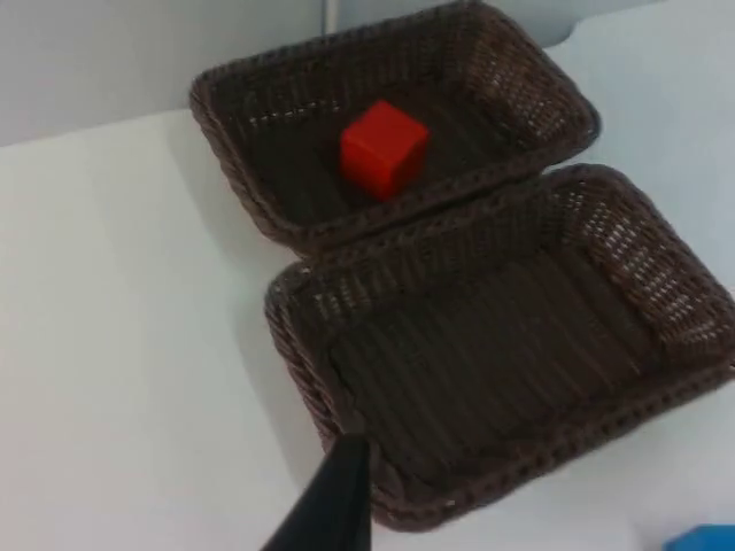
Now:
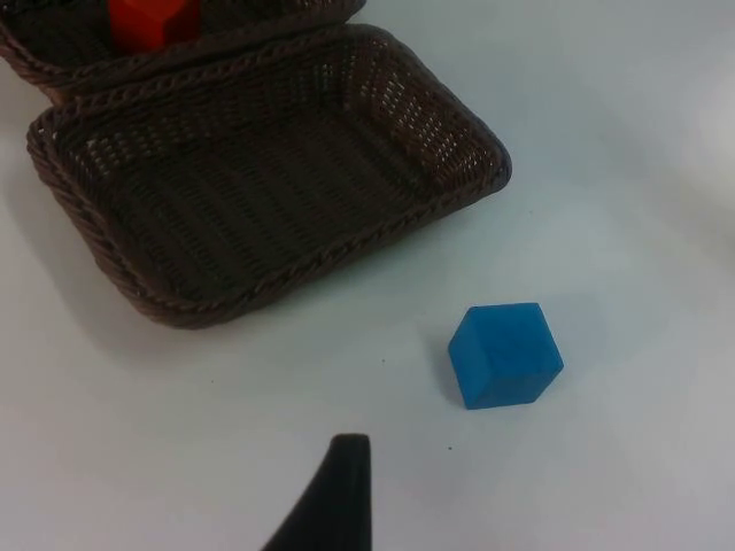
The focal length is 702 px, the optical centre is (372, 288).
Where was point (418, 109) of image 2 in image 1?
[649, 260]
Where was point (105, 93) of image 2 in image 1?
[336, 251]
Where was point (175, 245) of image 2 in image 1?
[389, 405]
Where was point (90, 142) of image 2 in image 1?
[318, 296]
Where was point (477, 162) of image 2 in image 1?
[714, 334]
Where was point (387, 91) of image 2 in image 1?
[614, 234]
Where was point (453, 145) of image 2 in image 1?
[686, 307]
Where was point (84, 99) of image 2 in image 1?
[318, 258]
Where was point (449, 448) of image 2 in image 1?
out of view
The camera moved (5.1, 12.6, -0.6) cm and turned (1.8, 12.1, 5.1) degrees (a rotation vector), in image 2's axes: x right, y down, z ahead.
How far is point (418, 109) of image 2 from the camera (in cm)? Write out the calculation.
Match in image 1: (649, 260)
Lens distortion: small
Without the rotation = (649, 260) rotated by (-1.8, -12.1, -5.1) degrees = (486, 266)
Shift in y = 266 − 109 = 157 px
Pixels from centre = 266 − 288 = -22 px
Depth = (focal length × move down − pixels from centre × move ahead) ÷ shift = (702 × 12.6 − (-22) × (-0.6)) ÷ 157 = (8845.2 − 13.2) ÷ 157 = 8832 ÷ 157 = 56.3 cm
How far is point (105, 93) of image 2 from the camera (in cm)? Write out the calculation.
Match in image 1: (336, 251)
Lens distortion: small
Without the rotation = (336, 251) rotated by (-1.8, -12.1, -5.1) degrees = (181, 282)
Shift in y = 282 − 93 = 189 px
Pixels from centre = 282 − 288 = -6 px
Depth = (focal length × move down − pixels from centre × move ahead) ÷ shift = (702 × 12.6 − (-6) × (-0.6)) ÷ 189 = (8845.2 − 3.6) ÷ 189 = 8841.6 ÷ 189 = 46.8 cm
